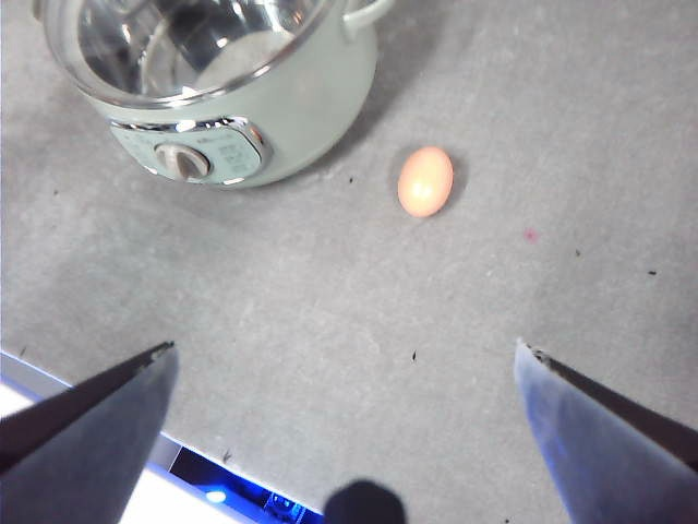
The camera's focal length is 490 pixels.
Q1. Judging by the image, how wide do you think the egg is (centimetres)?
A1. Somewhere near 4.4 cm.

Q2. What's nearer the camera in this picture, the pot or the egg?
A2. The pot is closest.

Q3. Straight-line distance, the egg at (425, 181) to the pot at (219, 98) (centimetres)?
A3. It comes to 16.2 cm.

